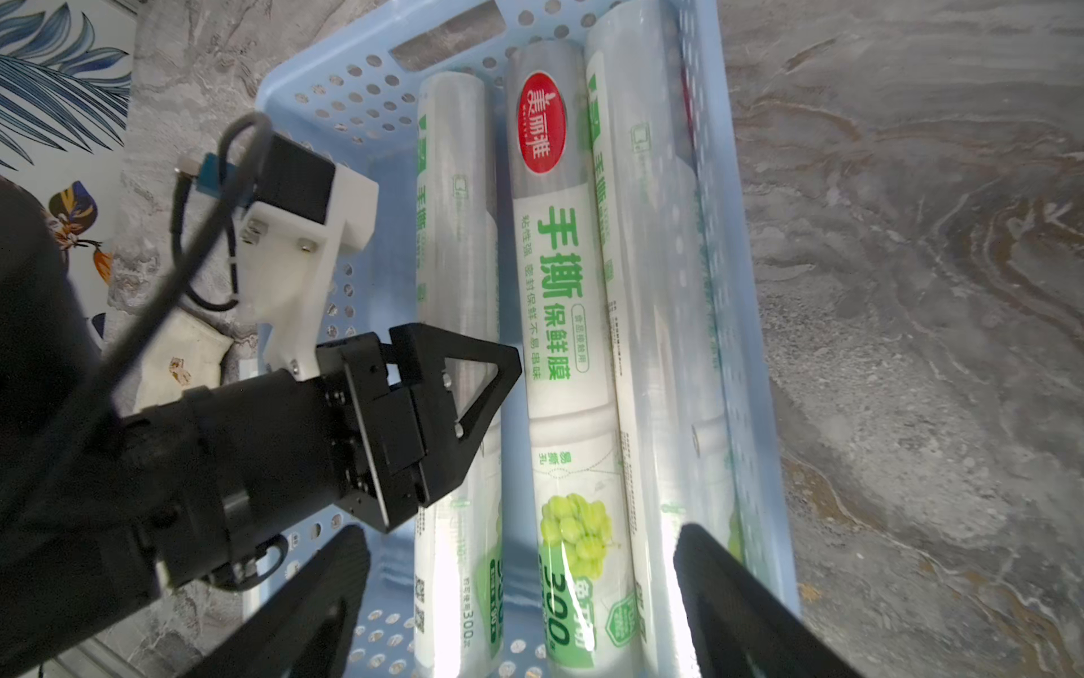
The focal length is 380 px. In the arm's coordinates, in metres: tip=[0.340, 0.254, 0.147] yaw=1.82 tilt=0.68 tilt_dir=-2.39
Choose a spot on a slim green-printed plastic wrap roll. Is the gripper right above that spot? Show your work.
Slim green-printed plastic wrap roll: at (453, 235)
Spot straight below the gripper: (602, 472)
Gap right in the picture ≈ -0.074 m
Gap up in the picture ≈ 0.113 m
Picture right, in the arm's axes = (cos(yaw), sin(yaw)) = (cos(1.82), sin(1.82)) = (-0.247, 0.969)
Picture up, in the arm's axes = (-sin(yaw), cos(yaw)) = (-0.969, -0.247)
Move = gap right × picture right + gap up × picture up = -0.074 × (-0.247, 0.969) + 0.113 × (-0.969, -0.247) = (-0.091, -0.100) m
New position = tip + move = (0.340, 0.254) + (-0.091, -0.100) = (0.249, 0.154) m
Length of the move = √((-0.091)² + (-0.100)²) = 0.135 m
Lined up (within 0.02 m)? 0.135 ≥ 0.02, so no
